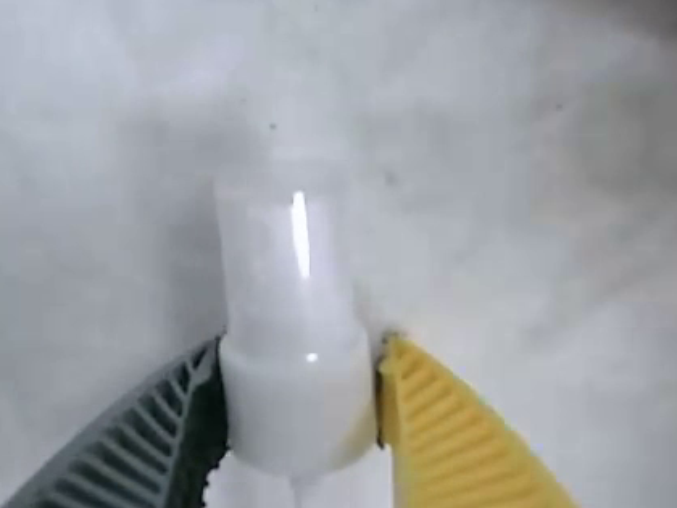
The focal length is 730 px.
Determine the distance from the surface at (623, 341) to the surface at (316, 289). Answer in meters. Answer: 0.061
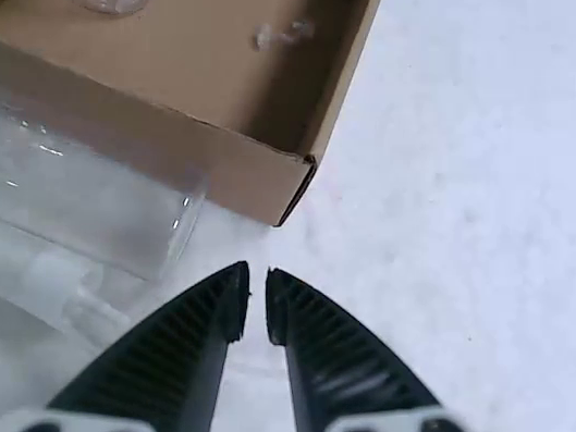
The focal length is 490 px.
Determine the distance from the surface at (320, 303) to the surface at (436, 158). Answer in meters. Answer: 0.149
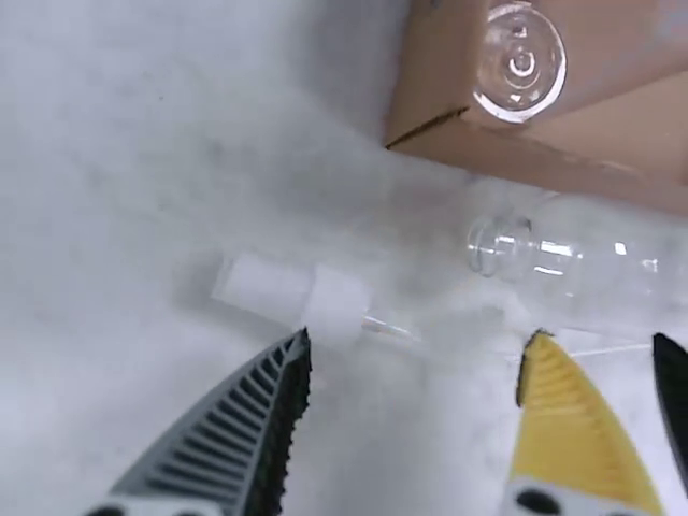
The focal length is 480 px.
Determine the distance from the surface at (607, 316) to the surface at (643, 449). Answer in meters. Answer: 0.057
